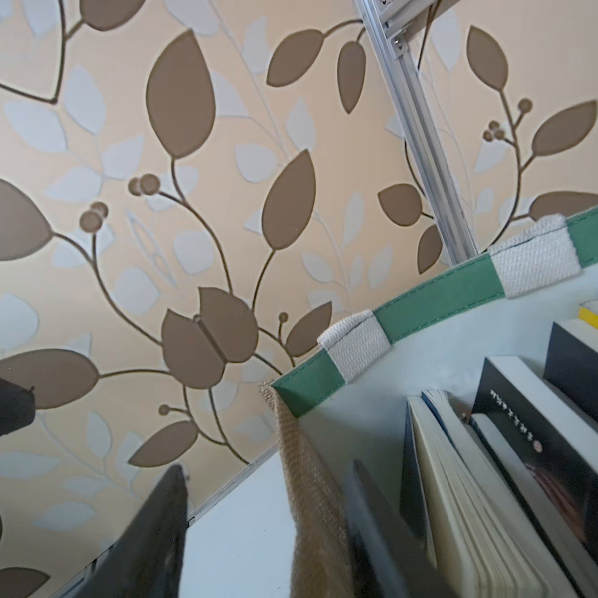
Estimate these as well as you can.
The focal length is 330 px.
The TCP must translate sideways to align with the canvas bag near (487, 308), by 138 millimetres right.
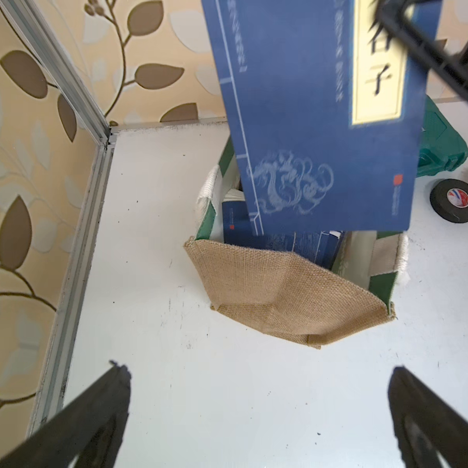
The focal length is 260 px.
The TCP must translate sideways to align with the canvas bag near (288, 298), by 31 millimetres right.
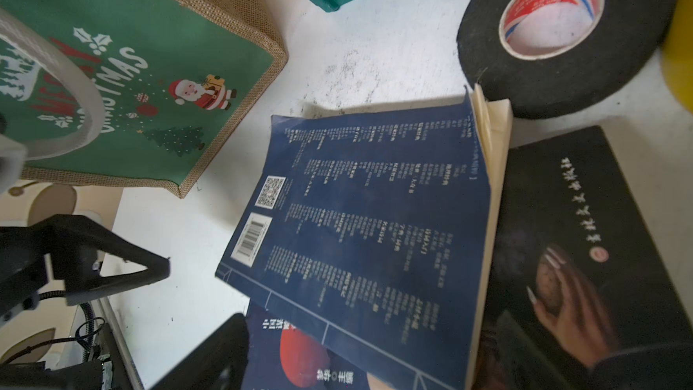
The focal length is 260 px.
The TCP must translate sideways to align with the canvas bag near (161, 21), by 175 millimetres left.
